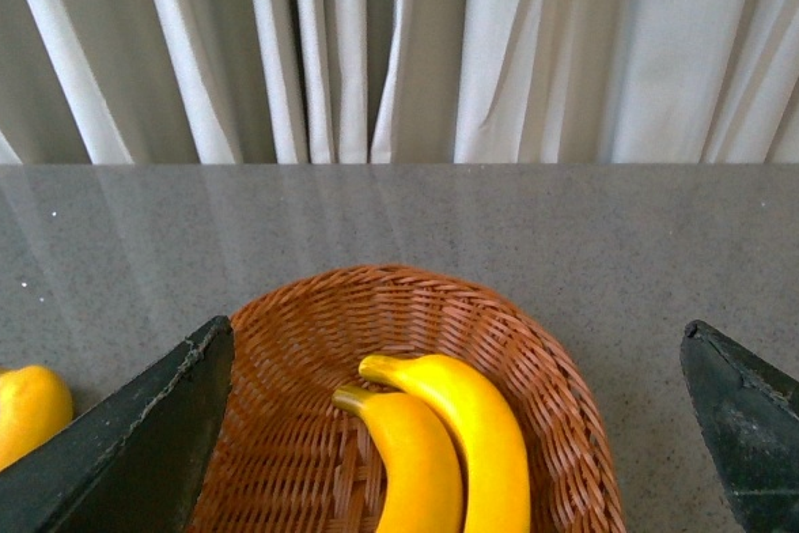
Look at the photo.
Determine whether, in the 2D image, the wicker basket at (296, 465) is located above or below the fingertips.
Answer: Below.
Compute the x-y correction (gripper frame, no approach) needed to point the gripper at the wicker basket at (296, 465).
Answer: Left 7.8cm, down 22.3cm.
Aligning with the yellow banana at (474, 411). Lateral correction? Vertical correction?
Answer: Right 2.6cm, down 18.2cm.
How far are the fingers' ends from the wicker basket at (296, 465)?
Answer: 26.9cm.
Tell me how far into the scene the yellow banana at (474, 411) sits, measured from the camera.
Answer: 30.7cm.
